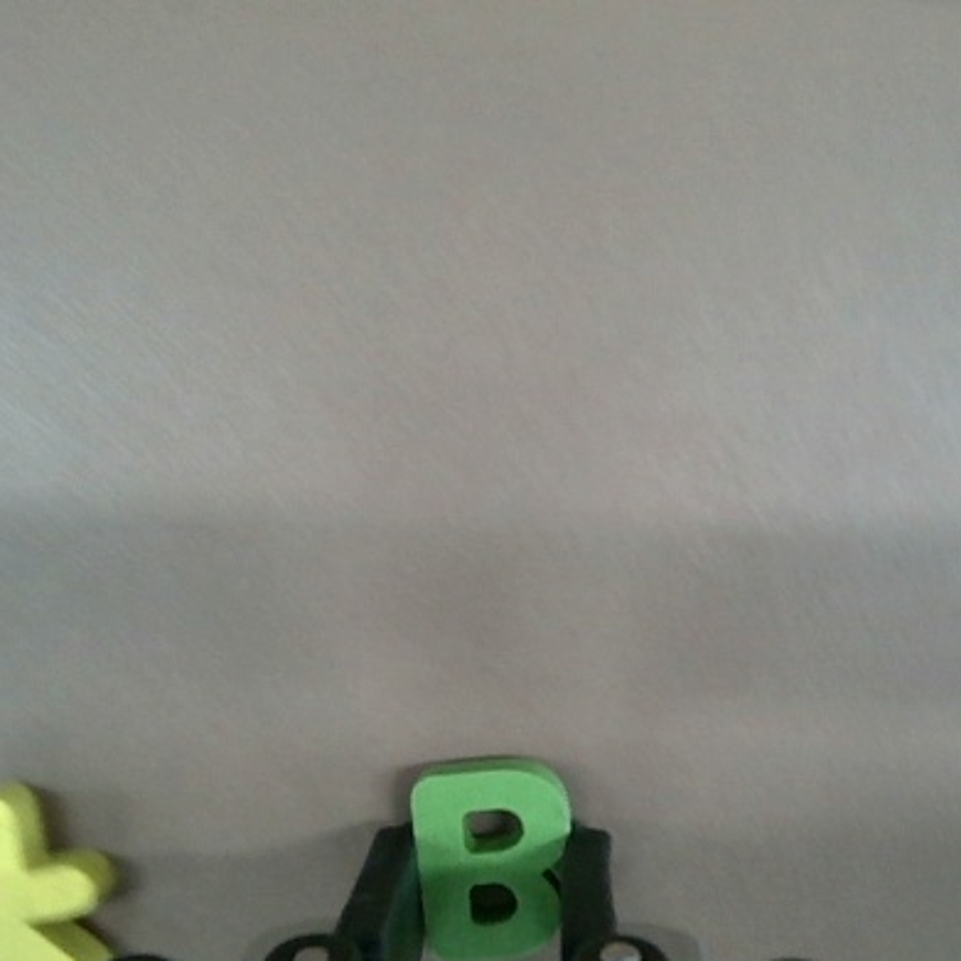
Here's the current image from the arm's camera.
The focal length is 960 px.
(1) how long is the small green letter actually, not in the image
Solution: 0.033 meters.
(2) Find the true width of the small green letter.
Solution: 0.023 meters.
